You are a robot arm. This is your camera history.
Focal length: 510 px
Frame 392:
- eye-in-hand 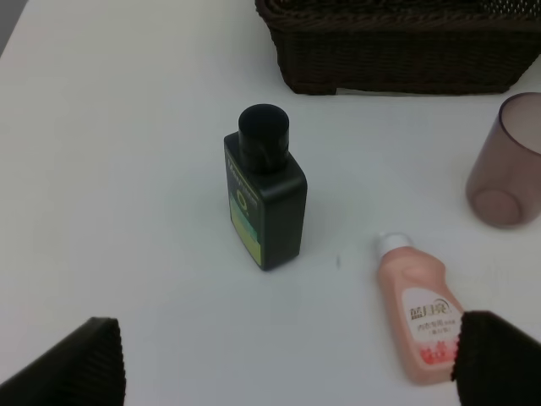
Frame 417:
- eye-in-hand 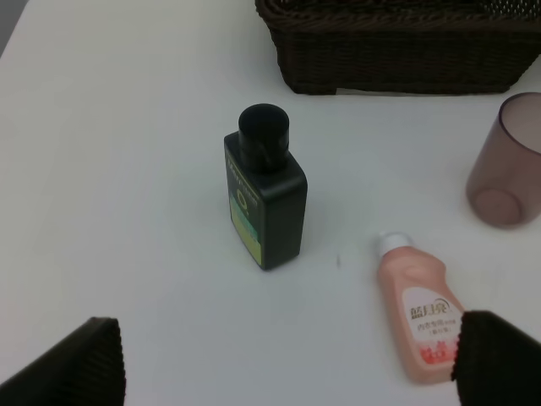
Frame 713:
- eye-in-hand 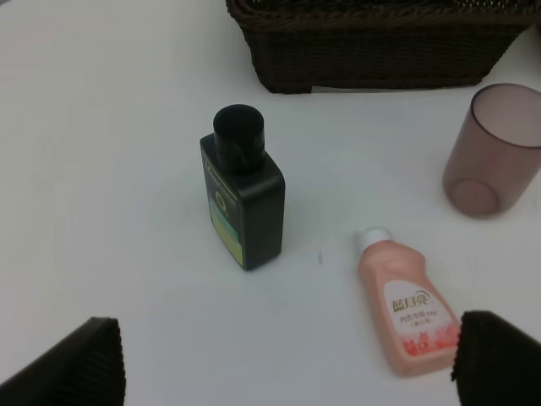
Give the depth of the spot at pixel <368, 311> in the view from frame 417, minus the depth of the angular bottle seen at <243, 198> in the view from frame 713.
65 mm

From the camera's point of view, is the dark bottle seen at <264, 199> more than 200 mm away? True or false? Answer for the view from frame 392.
true

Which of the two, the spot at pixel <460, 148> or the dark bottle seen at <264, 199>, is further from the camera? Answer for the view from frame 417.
the spot at pixel <460, 148>

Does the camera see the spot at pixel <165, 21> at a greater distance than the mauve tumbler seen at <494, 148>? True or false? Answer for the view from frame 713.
true

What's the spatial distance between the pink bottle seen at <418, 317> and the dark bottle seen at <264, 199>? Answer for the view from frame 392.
140 mm

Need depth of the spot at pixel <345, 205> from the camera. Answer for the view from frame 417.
465 mm

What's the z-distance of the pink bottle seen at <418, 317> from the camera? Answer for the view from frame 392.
367 mm

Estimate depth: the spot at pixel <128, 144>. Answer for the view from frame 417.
503 mm

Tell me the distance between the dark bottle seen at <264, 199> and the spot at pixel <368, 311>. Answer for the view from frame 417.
136 mm

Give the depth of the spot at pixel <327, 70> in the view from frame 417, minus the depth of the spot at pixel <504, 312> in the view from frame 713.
110 mm

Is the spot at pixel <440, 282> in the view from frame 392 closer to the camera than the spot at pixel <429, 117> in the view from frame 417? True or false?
true

